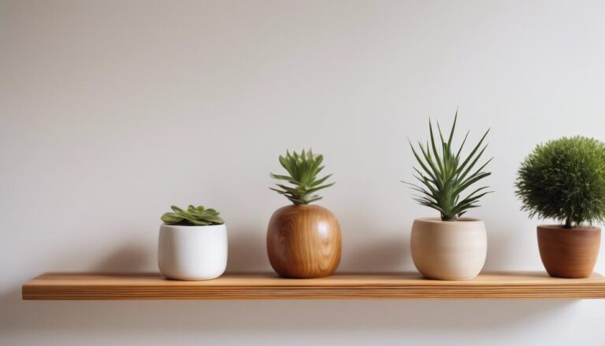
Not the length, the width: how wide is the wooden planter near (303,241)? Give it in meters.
0.11 m
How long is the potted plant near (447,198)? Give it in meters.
0.24 m
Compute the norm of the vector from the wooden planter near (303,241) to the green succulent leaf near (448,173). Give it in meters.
0.23 m
